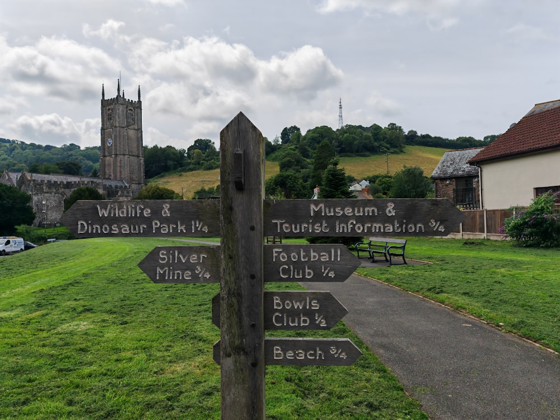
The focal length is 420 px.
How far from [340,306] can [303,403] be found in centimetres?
184

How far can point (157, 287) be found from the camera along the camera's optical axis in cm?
1066

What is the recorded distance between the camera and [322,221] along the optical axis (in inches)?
116

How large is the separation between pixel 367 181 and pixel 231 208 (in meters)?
75.8

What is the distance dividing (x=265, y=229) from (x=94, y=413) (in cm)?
267

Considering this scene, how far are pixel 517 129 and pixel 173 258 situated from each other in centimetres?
3139

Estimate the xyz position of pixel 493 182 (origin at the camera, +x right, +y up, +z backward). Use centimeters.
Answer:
(1429, 182, -2834)

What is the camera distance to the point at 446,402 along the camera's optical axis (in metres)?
4.28

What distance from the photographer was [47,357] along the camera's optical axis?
17.9ft

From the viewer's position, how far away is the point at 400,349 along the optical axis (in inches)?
229

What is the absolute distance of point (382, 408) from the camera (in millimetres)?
4105

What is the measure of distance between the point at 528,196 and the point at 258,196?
27.6m

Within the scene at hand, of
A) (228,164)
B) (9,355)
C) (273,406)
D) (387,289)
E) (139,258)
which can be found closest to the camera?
(228,164)

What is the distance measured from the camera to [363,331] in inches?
264

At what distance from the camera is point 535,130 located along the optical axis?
2691cm

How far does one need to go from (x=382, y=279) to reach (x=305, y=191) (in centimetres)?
5846

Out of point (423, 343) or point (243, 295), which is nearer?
point (243, 295)

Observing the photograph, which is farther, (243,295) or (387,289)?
(387,289)

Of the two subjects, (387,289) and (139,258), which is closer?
(387,289)

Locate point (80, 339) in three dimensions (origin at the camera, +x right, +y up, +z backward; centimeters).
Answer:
(-293, -191, -624)

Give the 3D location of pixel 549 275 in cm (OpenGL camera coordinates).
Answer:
(710, -173, -1116)

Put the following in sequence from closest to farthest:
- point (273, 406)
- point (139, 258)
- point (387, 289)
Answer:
point (273, 406), point (387, 289), point (139, 258)

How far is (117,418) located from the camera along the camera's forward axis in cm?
392
